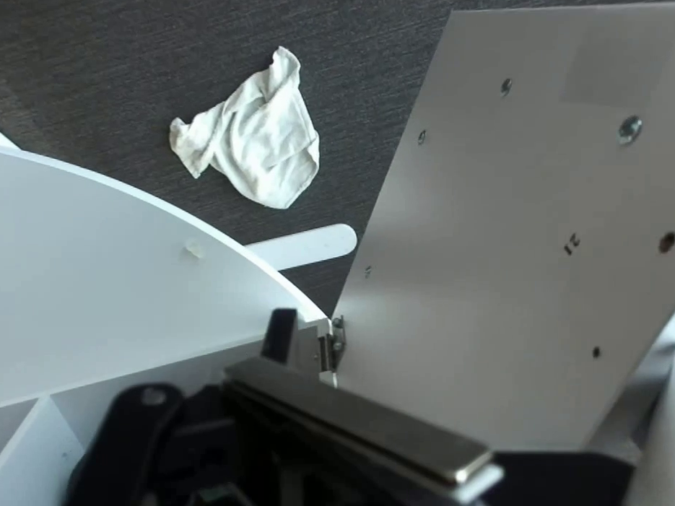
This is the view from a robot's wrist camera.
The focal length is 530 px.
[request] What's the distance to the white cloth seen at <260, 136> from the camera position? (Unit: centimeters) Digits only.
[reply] 117.4
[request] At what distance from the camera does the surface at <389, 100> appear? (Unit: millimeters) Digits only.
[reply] 1174
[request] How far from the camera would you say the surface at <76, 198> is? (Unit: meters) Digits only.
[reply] 0.463
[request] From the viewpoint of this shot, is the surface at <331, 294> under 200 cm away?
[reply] yes
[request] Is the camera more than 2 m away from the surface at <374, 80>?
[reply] no
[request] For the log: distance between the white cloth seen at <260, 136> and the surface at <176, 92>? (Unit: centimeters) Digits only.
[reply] 19.9
